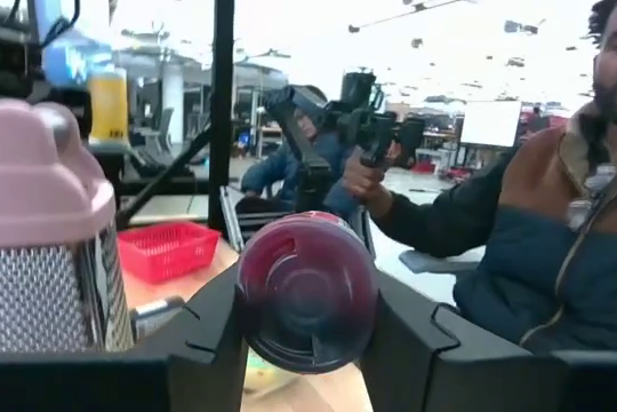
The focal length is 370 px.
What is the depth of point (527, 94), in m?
4.127
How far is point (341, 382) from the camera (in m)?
0.374
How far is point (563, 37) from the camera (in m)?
3.904
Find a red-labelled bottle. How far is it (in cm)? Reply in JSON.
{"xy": [305, 286], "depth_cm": 8.1}
